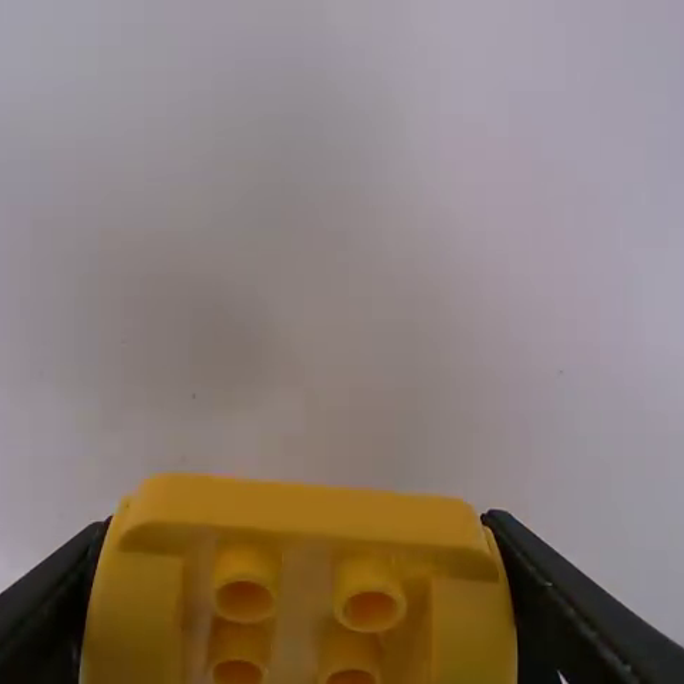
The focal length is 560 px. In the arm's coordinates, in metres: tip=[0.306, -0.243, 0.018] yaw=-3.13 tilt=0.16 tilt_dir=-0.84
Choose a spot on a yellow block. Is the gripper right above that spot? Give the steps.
Yellow block: at (302, 505)
Spot straight below the gripper: (295, 549)
Gap right in the picture ≈ 0.002 m
Gap up in the picture ≈ 0.016 m
Picture right, in the arm's axes = (cos(yaw), sin(yaw)) = (cos(-3.13), sin(-3.13)) = (-1.000, -0.012)
Picture up, in the arm's axes = (-sin(yaw), cos(yaw)) = (0.012, -1.000)
Move = gap right × picture right + gap up × picture up = 0.002 × (-1.000, -0.012) + 0.016 × (0.012, -1.000) = (-0.002, -0.016) m
New position = tip + move = (0.306, -0.243) + (-0.002, -0.016) = (0.304, -0.259) m
Distance to move = √((-0.002)² + (-0.016)²) = 0.016 m
Lined up (within 0.02 m)? 0.016 < 0.02, so yes
